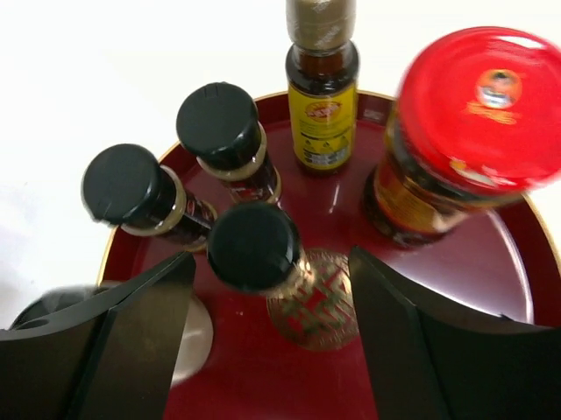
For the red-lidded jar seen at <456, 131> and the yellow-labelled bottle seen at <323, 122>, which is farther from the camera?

yellow-labelled bottle

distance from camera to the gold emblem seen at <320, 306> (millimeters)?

238

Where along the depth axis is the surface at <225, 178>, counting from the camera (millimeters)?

195

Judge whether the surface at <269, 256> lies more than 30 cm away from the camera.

no

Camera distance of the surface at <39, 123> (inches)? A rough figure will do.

12

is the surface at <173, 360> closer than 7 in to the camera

yes

